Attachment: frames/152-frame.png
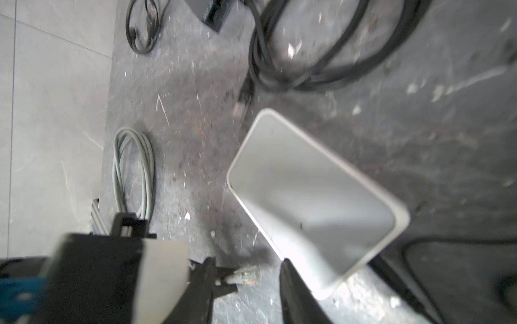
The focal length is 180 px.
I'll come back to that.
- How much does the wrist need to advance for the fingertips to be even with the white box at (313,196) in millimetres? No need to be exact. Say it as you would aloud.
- Twenty-five millimetres
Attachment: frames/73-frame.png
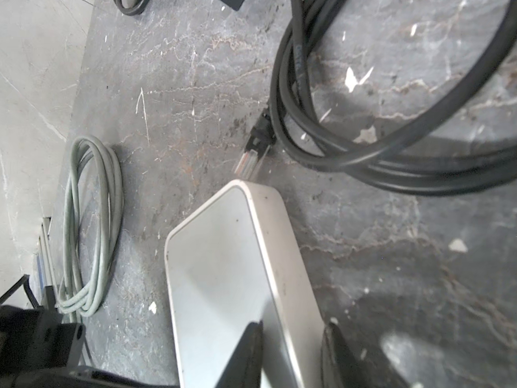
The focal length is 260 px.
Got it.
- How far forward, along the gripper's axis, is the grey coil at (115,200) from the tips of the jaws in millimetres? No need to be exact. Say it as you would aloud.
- One hundred seventy-one millimetres
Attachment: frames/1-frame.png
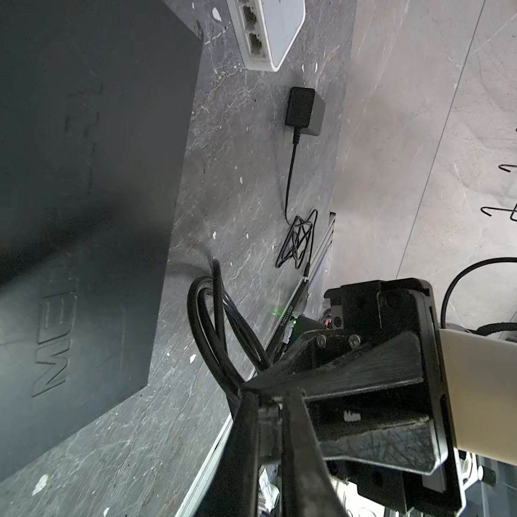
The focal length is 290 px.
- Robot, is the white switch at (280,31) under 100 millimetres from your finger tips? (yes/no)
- No
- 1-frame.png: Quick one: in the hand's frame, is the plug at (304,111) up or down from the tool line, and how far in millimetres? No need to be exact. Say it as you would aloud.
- Sixty-nine millimetres up
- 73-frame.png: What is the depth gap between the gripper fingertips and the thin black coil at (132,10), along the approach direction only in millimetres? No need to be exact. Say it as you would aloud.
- Two hundred seventy-four millimetres
